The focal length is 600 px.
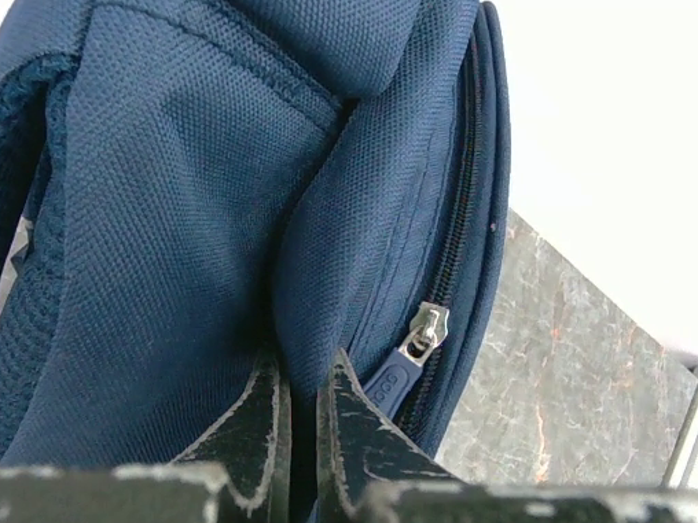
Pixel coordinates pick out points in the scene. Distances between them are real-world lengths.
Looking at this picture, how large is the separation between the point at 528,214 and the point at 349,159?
2.121 feet

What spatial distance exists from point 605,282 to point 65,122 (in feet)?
2.365

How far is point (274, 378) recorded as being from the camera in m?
0.115

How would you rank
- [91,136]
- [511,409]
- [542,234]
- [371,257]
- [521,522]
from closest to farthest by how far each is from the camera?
[521,522], [91,136], [371,257], [511,409], [542,234]

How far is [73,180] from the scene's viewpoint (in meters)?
0.085

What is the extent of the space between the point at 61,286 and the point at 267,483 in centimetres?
5.0

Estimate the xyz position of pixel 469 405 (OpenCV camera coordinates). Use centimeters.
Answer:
(11.5, 13.9, 57.4)

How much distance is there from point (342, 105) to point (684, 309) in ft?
2.395

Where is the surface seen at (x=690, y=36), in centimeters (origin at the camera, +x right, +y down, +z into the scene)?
(30.7, -20.3, 55.8)

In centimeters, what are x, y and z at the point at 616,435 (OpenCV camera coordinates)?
(27.8, 18.3, 62.6)

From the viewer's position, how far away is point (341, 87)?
105mm

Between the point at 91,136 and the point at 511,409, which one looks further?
the point at 511,409

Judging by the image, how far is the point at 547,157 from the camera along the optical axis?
702 millimetres

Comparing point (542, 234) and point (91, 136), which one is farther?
point (542, 234)

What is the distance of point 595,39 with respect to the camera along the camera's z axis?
0.603 m

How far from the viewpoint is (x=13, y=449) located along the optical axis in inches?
4.19

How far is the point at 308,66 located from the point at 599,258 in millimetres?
687

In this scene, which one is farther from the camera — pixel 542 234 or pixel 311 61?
pixel 542 234

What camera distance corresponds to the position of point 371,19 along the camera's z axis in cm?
9.8

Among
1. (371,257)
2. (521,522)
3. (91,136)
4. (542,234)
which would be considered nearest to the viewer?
(521,522)

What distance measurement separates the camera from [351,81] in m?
0.104

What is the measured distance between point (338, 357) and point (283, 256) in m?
0.025

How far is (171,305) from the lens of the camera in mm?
101
